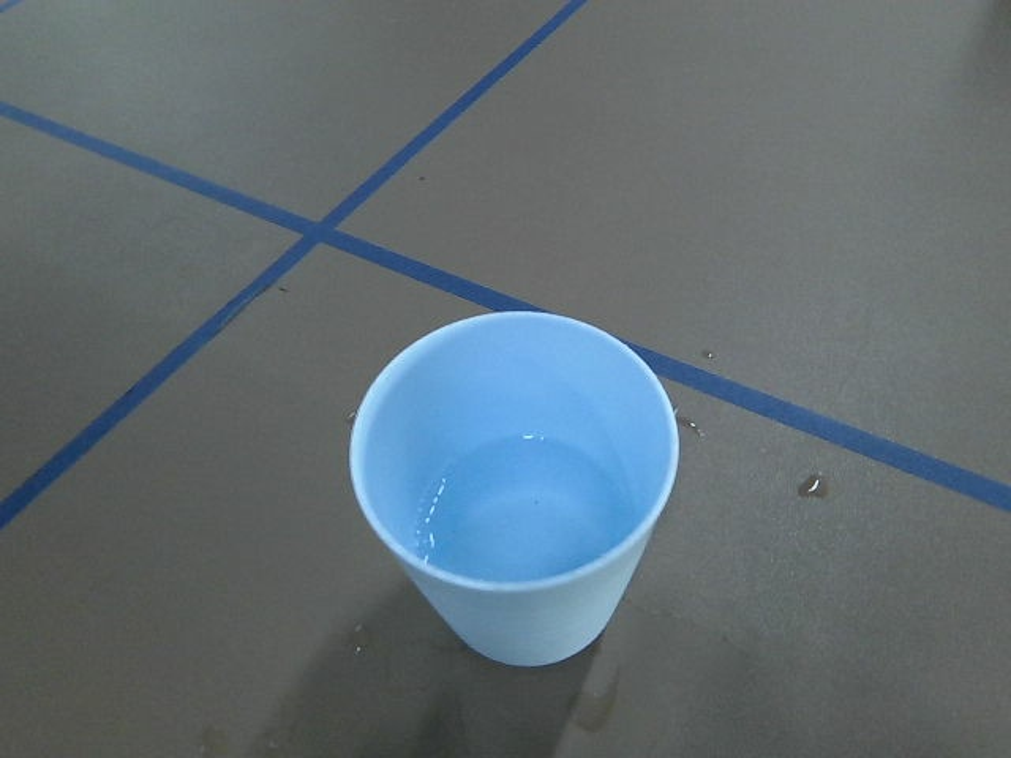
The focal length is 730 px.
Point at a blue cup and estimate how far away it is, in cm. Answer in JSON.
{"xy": [514, 441], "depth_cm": 23.0}
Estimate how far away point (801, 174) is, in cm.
35.3
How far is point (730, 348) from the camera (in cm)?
28.8
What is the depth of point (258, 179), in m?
0.384
